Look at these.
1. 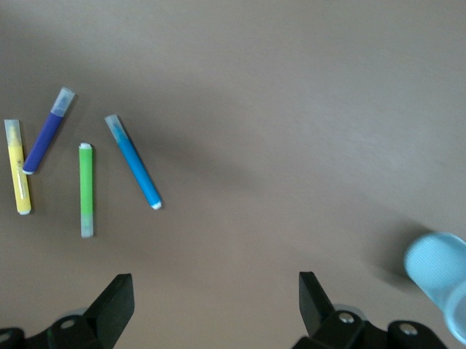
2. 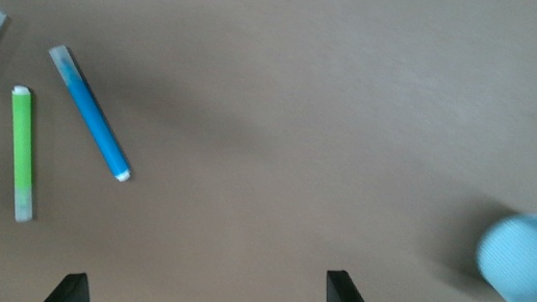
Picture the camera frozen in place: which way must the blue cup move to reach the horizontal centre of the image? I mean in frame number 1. Left.
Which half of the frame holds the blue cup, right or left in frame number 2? Right.
